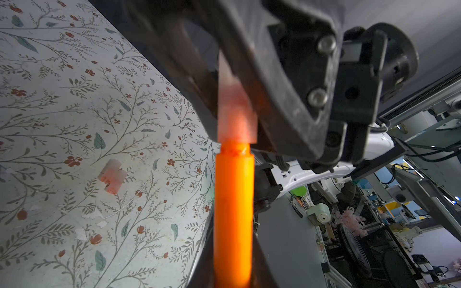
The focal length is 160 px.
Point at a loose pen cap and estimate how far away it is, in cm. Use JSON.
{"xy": [112, 176], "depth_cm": 26.9}
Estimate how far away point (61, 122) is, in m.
0.262
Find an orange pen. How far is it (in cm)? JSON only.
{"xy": [233, 199], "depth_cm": 5.6}
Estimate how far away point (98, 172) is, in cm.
26.1
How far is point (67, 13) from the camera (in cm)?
39.1
